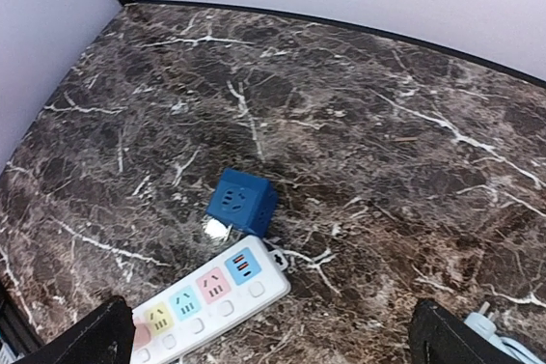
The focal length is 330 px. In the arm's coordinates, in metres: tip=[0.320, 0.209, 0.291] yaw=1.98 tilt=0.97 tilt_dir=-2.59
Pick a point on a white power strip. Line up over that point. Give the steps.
White power strip: pixel (240, 282)
Going straight down, the gripper lands at: (327, 320)
Offset right in the image ≈ -0.092 m
Offset up in the image ≈ 0.045 m
Image right, in the arm's axes = (cos(yaw), sin(yaw)) = (cos(1.98), sin(1.98)) = (-0.398, 0.917)
Image up, in the arm's axes = (-sin(yaw), cos(yaw)) = (-0.917, -0.398)
Move = offset right × image right + offset up × image up = -0.092 × (-0.398, 0.917) + 0.045 × (-0.917, -0.398) = (-0.005, -0.102) m
Goal = tip + move = (0.320, 0.209) + (-0.005, -0.102) = (0.315, 0.107) m
Length of the move = √((-0.005)² + (-0.102)²) = 0.102 m
Lined up before the move (within 0.02 m)? 0.102 ≥ 0.02, so no
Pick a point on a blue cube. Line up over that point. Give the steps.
Blue cube: pixel (243, 203)
Going straight down, the gripper lands at: (327, 320)
Offset right in the image ≈ -0.082 m
Offset up in the image ≈ 0.128 m
Image right, in the arm's axes = (cos(yaw), sin(yaw)) = (cos(1.98), sin(1.98)) = (-0.398, 0.917)
Image up, in the arm's axes = (-sin(yaw), cos(yaw)) = (-0.917, -0.398)
Move = offset right × image right + offset up × image up = -0.082 × (-0.398, 0.917) + 0.128 × (-0.917, -0.398) = (-0.085, -0.126) m
Goal = tip + move = (0.320, 0.209) + (-0.085, -0.126) = (0.235, 0.083) m
Length of the move = √((-0.085)² + (-0.126)²) = 0.152 m
Lined up before the move (within 0.02 m)? 0.152 ≥ 0.02, so no
